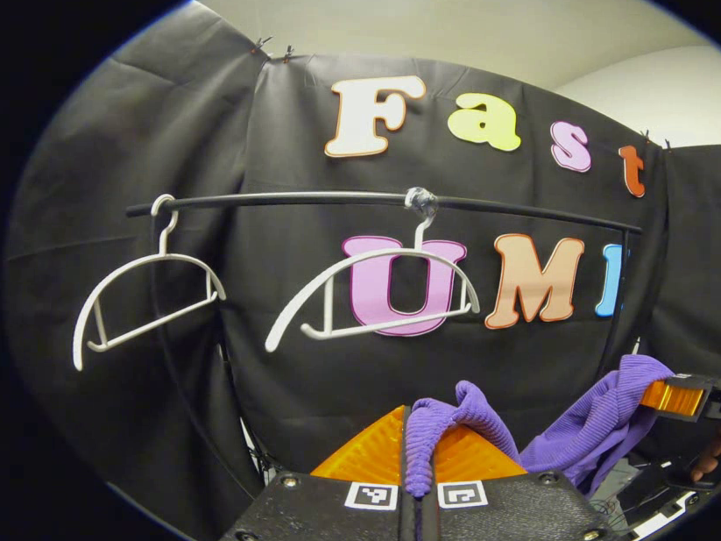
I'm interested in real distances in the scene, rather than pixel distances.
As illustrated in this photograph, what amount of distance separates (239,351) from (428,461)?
73.8 cm

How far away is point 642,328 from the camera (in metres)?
0.55

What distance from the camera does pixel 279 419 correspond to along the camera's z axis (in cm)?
69.9

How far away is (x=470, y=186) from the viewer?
0.66 metres

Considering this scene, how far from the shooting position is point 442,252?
675mm

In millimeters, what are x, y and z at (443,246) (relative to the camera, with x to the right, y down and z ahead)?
(206, -68, 673)

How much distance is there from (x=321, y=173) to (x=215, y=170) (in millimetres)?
278

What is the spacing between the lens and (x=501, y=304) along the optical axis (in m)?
0.66

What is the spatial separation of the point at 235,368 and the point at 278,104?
2.848ft

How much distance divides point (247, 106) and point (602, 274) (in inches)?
48.66

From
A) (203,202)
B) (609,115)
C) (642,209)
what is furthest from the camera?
(609,115)

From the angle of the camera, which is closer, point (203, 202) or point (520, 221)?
point (203, 202)

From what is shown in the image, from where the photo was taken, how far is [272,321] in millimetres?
692

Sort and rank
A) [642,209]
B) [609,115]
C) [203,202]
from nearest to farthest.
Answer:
[203,202] → [642,209] → [609,115]

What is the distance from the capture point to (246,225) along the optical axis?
0.68m

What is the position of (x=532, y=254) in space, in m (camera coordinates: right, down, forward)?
(0.451, -0.052, 0.640)

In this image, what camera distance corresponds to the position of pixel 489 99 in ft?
2.09

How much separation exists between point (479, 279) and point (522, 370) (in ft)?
1.16

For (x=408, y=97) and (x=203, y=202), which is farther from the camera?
(x=408, y=97)

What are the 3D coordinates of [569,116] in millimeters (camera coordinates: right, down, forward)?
(678, -631, 620)

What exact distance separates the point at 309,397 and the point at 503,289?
0.62m

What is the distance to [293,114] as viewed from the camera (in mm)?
682
